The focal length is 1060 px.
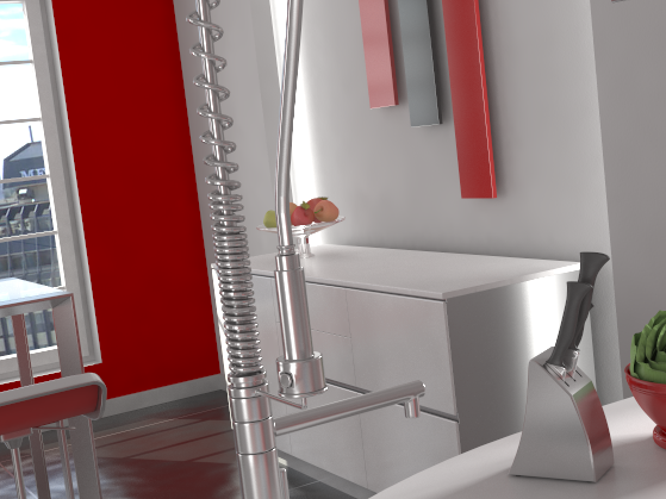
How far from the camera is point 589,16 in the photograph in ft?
11.5

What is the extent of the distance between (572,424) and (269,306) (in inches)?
116

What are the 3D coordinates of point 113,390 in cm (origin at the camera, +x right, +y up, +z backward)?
(-122, -78, -589)

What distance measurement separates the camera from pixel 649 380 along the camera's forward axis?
1.59 metres

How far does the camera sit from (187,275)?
608 centimetres

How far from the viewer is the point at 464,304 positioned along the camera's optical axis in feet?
11.0

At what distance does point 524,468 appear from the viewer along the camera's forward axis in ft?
5.10

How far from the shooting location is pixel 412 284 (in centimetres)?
357

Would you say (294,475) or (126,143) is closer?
(294,475)

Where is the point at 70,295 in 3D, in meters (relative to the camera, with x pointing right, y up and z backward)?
(-0.84, -0.15, -3.39)

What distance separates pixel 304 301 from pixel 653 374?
0.83 m

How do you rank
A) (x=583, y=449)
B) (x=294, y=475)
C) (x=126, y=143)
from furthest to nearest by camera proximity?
(x=126, y=143)
(x=294, y=475)
(x=583, y=449)

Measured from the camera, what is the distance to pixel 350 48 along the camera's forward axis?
4830 millimetres

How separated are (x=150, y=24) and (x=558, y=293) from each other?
3270 millimetres

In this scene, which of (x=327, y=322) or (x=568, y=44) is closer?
(x=568, y=44)

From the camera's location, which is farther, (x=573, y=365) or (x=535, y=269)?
(x=535, y=269)

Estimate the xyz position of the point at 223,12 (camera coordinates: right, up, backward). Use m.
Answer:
(-0.56, 1.22, -5.44)

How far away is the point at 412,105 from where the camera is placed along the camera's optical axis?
14.3 feet

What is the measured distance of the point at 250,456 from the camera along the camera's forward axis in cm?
104

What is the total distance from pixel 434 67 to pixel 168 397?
275 centimetres

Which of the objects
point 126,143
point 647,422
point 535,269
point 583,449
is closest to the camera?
point 583,449

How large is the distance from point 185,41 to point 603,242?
10.2 feet

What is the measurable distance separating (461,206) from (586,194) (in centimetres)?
73
